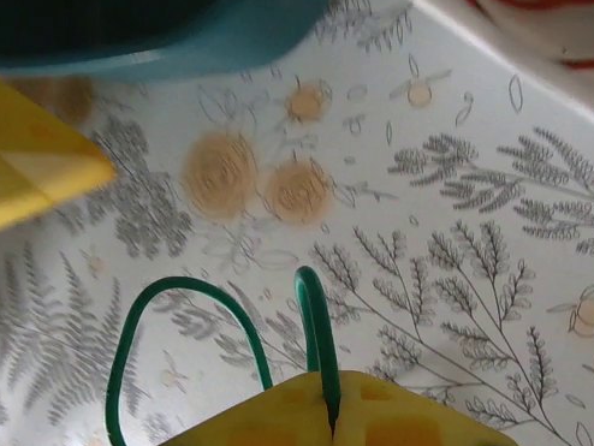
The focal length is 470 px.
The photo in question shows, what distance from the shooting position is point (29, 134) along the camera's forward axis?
0.360ft

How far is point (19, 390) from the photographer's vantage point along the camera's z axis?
0.29 meters

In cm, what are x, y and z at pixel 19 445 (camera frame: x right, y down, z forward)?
(-16.5, 13.3, 28.9)

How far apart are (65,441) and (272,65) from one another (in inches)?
9.26

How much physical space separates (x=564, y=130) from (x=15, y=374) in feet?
1.04

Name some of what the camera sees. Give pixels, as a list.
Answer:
- green cable (313, 321)

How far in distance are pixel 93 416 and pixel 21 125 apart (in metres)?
0.20

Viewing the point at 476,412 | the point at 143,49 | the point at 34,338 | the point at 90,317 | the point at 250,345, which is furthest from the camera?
the point at 34,338

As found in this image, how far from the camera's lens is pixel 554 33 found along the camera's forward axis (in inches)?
6.06

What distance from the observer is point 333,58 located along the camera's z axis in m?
0.19

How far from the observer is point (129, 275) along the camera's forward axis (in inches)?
9.72

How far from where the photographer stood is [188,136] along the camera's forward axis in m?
0.23

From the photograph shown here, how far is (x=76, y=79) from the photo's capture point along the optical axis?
26.2cm

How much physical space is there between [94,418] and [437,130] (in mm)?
232

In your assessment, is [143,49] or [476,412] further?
[476,412]

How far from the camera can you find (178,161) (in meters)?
0.23

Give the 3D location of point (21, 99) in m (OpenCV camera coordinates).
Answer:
(-0.065, -0.029, 0.114)

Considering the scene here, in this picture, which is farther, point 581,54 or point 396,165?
point 396,165
